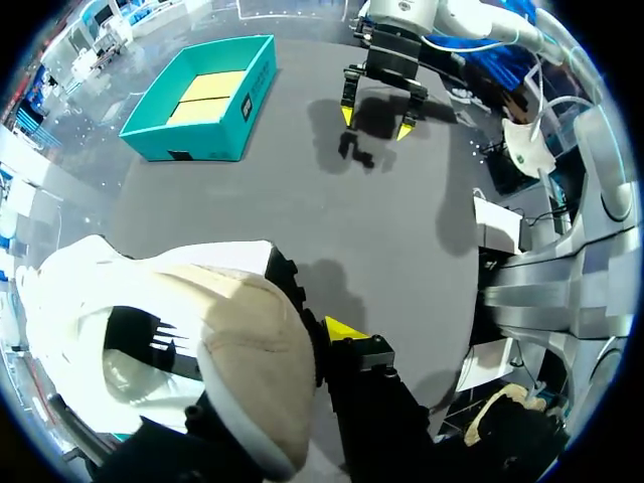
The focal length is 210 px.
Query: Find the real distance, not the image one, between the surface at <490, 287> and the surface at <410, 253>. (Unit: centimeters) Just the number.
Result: 54.1
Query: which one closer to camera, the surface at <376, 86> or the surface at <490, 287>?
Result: surface at <376, 86>
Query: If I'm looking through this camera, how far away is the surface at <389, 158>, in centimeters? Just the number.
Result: 46.1
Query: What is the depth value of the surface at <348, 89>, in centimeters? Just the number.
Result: 27.7
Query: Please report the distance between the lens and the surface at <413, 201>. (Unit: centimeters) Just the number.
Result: 44.3
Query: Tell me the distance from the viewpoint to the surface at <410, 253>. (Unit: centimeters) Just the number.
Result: 42.1
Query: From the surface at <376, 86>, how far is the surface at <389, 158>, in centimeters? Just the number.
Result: 28.9
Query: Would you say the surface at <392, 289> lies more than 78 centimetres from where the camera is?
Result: No.
